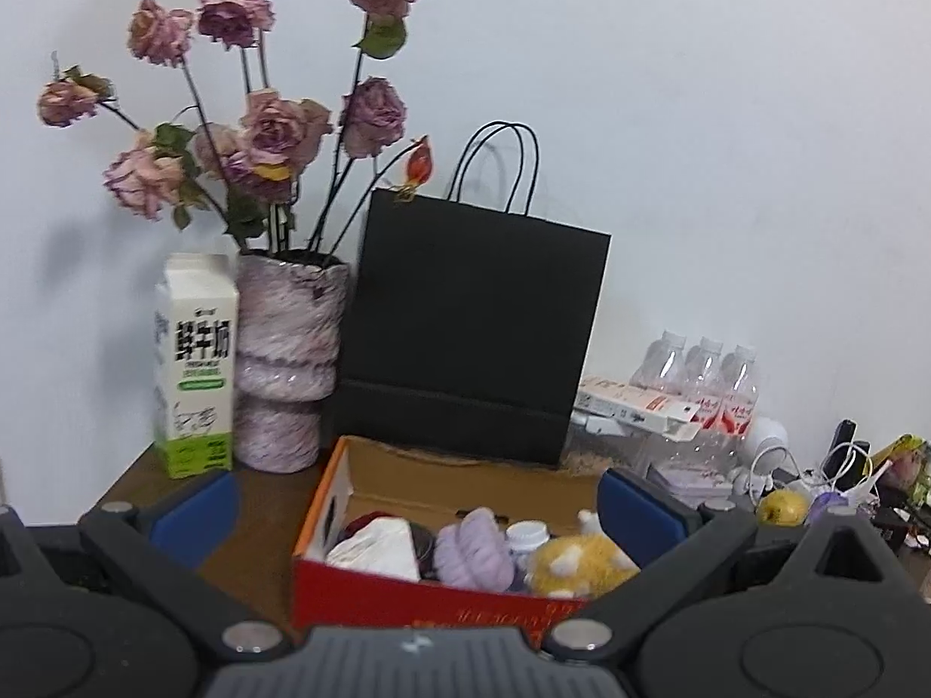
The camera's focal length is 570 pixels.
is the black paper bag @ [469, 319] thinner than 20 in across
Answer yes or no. yes
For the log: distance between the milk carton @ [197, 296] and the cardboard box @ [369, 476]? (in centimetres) 26 cm
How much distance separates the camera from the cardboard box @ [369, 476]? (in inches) 23 in
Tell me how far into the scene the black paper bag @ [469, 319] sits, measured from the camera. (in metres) 0.58 m
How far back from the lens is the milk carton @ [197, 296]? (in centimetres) 53 cm
